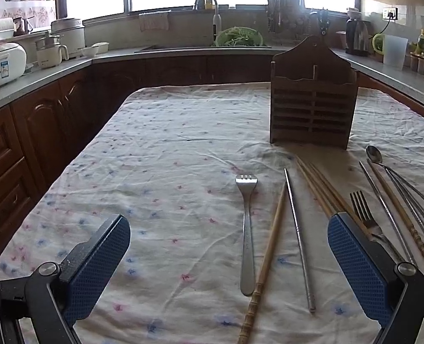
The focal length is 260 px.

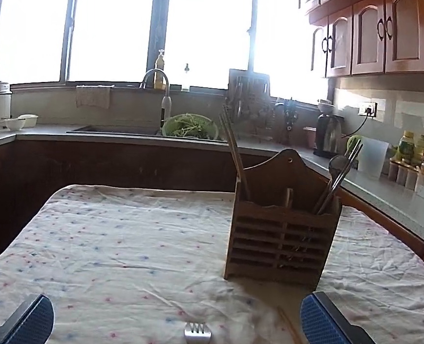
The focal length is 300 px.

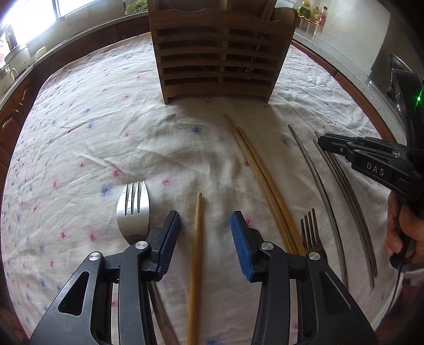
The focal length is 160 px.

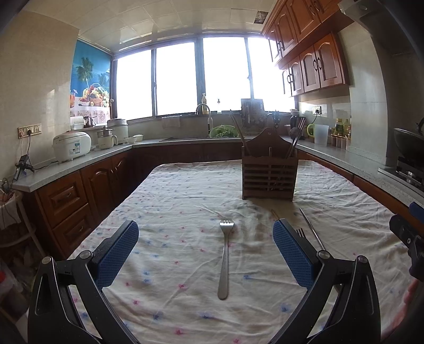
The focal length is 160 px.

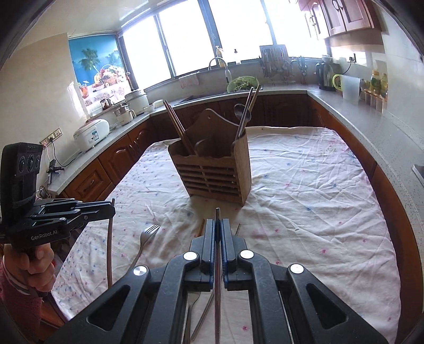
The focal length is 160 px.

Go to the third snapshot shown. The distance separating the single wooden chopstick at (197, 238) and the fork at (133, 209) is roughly 53 millimeters.
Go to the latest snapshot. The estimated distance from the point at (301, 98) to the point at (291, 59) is 535 millimeters.
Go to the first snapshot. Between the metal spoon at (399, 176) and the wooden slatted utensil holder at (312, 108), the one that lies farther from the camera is the wooden slatted utensil holder.
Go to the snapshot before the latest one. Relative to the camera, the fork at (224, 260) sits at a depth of 224 millimeters.
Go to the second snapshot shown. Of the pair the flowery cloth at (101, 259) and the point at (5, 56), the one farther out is the point at (5, 56).
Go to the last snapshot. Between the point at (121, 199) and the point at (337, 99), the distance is 1165 millimeters.
